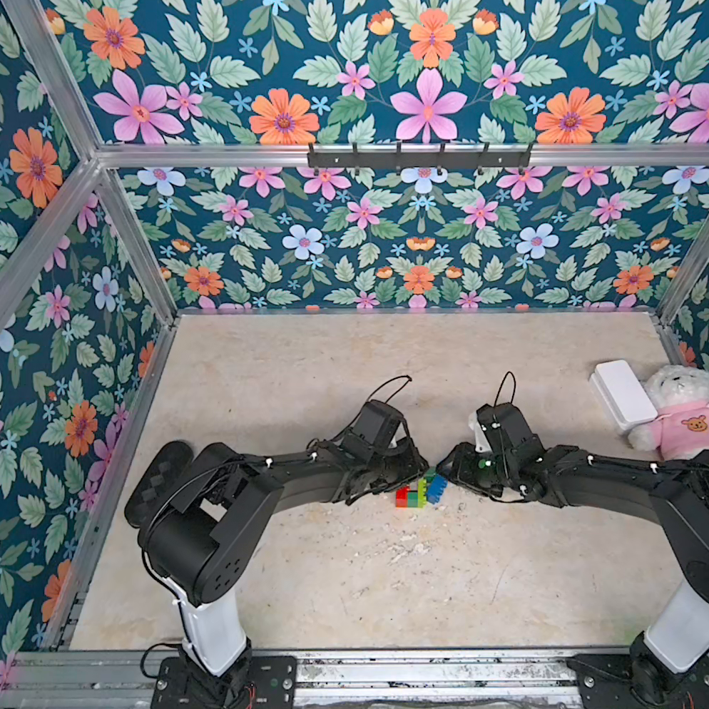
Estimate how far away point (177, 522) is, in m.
0.499
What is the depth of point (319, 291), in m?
1.210
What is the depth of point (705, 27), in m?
0.800
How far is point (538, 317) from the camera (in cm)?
122.9
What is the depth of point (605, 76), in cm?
85.4
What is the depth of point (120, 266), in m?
1.077
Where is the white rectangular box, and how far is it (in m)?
(622, 395), 1.025 m
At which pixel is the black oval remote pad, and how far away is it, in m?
(175, 460), 0.958 m
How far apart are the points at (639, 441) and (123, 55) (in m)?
1.092
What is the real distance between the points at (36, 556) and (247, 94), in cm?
82.7
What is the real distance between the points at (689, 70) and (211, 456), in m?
0.934
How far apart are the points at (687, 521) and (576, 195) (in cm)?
73.5
